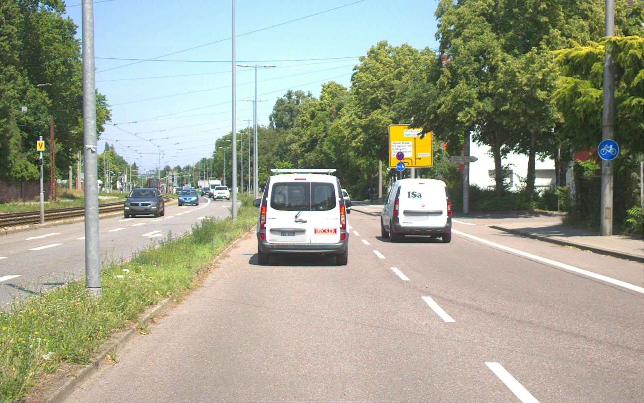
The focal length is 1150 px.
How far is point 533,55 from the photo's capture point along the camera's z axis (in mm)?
58503

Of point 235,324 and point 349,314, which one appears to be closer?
point 235,324

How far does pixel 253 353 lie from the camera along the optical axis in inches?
417

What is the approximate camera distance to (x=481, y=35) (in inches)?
2367

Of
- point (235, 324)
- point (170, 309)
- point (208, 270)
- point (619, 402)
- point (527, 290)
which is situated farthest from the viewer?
point (208, 270)

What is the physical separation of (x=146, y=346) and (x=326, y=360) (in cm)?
189

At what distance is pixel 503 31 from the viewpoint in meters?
61.4

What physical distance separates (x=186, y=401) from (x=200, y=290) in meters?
8.45

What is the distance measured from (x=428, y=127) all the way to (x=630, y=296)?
4782 centimetres

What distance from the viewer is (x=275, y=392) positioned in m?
8.72

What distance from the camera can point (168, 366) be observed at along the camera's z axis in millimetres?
9875

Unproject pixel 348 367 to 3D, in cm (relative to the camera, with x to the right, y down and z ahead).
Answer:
(25, 145, 985)

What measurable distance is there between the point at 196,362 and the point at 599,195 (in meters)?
30.2

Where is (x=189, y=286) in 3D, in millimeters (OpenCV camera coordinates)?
(-1790, 1211, 15800)

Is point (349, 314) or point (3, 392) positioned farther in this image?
point (349, 314)

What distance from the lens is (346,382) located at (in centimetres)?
915

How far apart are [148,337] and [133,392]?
2.97 m

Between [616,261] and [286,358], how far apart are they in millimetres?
16641

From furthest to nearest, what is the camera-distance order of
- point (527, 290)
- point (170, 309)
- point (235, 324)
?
point (527, 290), point (170, 309), point (235, 324)

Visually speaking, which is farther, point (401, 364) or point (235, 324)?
point (235, 324)

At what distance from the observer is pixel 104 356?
9.39 metres

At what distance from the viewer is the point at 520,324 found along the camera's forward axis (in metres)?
12.9

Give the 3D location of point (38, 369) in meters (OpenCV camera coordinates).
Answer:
(-1.81, 1.10, 7.38)
